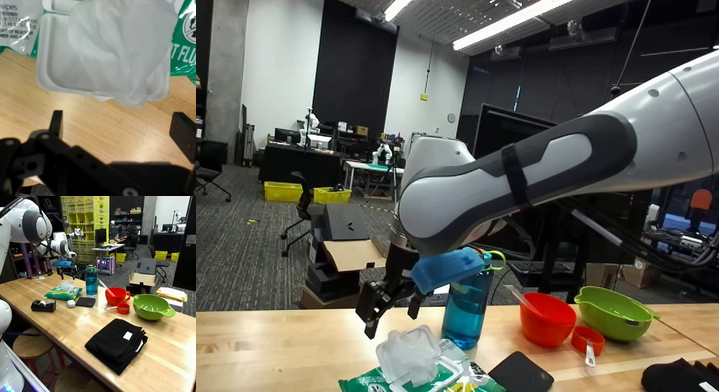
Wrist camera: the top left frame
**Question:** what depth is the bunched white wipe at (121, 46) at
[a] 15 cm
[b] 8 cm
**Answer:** a

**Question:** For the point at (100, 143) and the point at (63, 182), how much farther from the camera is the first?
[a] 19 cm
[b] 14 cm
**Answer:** a

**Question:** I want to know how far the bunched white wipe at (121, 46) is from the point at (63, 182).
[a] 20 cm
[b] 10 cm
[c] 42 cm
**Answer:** b

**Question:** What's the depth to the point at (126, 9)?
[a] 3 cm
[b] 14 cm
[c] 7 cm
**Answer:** b

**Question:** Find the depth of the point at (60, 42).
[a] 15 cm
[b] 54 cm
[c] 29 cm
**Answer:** a

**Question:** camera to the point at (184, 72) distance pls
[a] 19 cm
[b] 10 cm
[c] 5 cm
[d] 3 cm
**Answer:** a

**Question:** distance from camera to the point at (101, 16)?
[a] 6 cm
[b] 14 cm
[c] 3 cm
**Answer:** b

